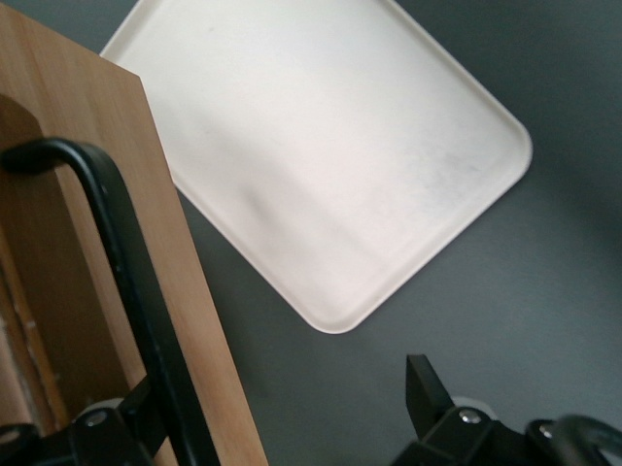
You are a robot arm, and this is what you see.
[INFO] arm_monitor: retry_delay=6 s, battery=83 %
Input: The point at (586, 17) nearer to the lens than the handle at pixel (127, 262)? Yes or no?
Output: No
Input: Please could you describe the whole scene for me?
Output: A pale, shallow tray lies at an angle on a plain dark grey surface. On the left is a wooden object with a curved black bar in front of it. Black gripper parts with metal screws show along the bottom edge.
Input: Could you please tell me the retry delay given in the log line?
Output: The retry delay is 6 s.
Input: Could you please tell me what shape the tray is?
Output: Rectangular with rounded corners
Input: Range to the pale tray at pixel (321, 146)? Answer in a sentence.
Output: The camera sees the pale tray at pixel (321, 146) at a depth of 369 mm.
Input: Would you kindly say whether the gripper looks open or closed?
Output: It looks open
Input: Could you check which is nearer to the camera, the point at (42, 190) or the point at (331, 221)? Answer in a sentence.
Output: Of the point at (42, 190) and the point at (331, 221), the camera is closer to the point at (42, 190).
